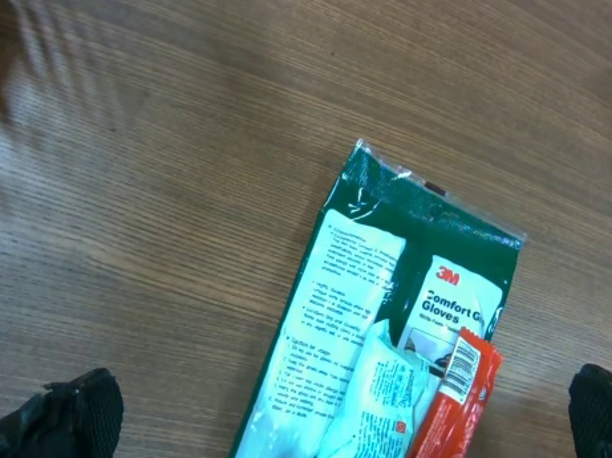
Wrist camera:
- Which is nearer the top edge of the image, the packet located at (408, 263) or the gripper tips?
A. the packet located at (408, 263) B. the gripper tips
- A.
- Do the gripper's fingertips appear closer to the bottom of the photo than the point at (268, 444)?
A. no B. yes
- A.
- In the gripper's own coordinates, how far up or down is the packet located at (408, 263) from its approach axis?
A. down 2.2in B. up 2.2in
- A.
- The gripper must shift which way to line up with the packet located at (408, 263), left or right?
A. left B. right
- B.
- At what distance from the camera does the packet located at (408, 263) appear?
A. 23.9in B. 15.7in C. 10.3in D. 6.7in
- C.
